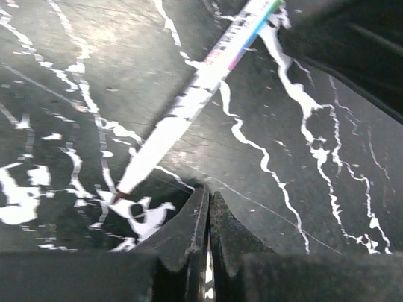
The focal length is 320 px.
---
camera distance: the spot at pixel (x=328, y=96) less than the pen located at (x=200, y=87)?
no

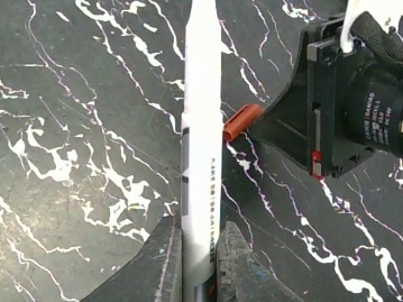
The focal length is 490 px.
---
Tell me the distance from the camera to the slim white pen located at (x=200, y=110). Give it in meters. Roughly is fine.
around 0.11 m

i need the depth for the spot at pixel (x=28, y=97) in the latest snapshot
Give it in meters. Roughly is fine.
around 0.33 m

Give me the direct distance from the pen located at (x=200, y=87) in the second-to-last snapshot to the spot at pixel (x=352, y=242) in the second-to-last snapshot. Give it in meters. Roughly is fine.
around 0.14 m

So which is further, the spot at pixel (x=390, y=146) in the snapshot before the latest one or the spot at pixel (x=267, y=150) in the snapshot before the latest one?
the spot at pixel (x=390, y=146) in the snapshot before the latest one

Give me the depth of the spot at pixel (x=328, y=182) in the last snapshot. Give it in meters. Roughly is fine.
around 0.42 m

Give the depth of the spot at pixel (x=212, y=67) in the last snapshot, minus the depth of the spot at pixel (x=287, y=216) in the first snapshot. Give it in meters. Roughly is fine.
-0.06 m

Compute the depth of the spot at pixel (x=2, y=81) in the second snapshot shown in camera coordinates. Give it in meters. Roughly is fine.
around 0.32 m

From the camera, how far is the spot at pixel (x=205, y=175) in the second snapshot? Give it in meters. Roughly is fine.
around 0.12 m

